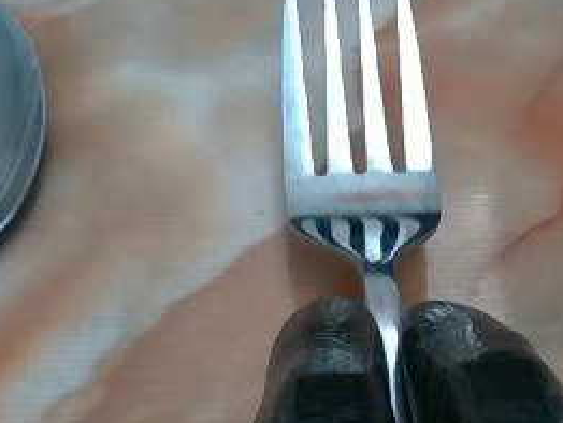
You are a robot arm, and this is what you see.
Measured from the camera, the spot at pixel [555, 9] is 18.1 centimetres away.
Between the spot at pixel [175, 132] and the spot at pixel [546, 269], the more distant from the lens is the spot at pixel [175, 132].
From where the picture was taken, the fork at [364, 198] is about 13.8 centimetres away.
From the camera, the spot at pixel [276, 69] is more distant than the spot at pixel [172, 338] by 4.1 centimetres.
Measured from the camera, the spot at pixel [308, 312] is 10.6 centimetres away.
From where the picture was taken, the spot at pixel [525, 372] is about 7.7 centimetres away.
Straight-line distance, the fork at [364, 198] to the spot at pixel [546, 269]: 3.0 centimetres.
